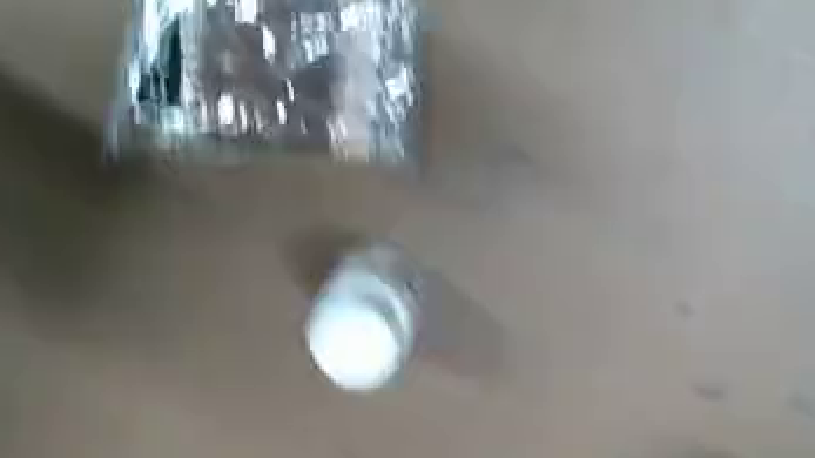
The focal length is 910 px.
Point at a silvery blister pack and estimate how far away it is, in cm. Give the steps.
Location: (275, 59)
Edge pixels: (122, 52), (422, 67)
Size in the image = √((422 - 122)² + (67 - 52)²) = 300 px
True size ≈ 11.7 cm
Depth = focal length · true size / size in the image = 910 · 11.7 / 300 = 35.5 cm
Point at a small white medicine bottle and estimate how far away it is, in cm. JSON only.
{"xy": [360, 320], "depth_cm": 30.4}
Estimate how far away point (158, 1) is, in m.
0.342
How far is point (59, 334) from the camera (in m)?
0.393
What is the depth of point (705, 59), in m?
0.318
